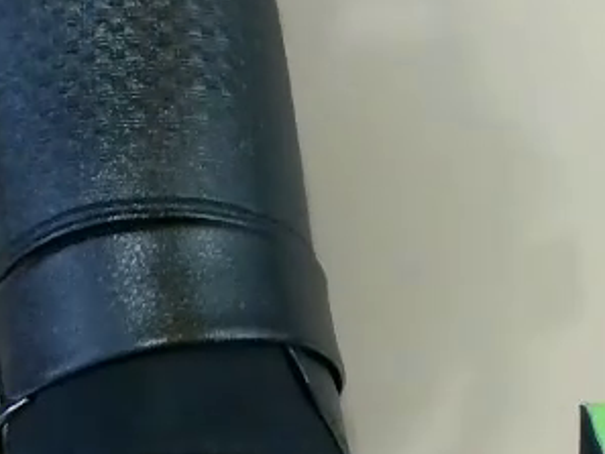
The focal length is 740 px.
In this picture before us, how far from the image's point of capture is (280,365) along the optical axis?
123 millimetres

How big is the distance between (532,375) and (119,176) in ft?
0.520

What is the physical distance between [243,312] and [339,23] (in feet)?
0.330

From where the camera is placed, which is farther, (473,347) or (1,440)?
(473,347)

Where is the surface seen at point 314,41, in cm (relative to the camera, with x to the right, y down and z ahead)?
(0.3, -5.0, 19.4)

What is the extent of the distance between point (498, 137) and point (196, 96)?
106mm

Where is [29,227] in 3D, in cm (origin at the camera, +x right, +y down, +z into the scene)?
(-4.9, 0.0, 12.7)

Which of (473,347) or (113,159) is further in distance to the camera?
(473,347)

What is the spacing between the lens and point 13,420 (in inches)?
4.85

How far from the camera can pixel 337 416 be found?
0.437 ft

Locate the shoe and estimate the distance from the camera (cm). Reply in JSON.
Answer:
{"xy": [117, 139], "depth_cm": 12.7}

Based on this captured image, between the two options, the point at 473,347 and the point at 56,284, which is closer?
the point at 56,284

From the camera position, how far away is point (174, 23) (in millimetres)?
134

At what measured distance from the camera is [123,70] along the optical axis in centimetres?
13.0

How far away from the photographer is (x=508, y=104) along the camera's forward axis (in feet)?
0.670

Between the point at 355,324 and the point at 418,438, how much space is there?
0.047 metres

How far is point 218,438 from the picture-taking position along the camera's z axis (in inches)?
4.39

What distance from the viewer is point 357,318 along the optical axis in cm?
21.6
